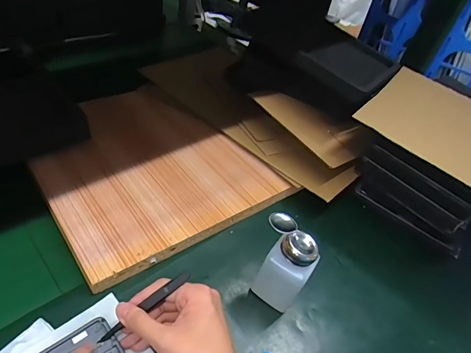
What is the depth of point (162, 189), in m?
0.57
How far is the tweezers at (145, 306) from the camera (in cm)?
34.3
